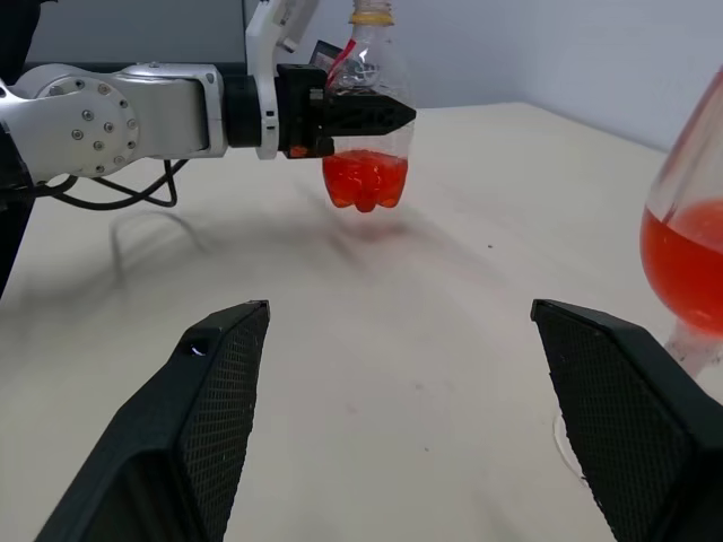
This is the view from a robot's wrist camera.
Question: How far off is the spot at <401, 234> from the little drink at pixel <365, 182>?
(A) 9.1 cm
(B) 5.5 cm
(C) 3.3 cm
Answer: B

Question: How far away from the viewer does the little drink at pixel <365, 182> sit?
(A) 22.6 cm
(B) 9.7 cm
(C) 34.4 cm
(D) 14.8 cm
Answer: C

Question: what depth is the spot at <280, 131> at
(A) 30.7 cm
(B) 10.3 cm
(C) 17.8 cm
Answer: A

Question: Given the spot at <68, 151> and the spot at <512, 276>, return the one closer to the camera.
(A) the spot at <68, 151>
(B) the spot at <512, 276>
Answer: A

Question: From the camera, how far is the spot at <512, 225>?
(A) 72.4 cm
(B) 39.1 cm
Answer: B

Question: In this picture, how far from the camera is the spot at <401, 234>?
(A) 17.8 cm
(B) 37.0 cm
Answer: B

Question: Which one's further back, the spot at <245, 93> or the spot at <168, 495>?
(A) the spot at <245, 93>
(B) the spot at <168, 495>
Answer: A

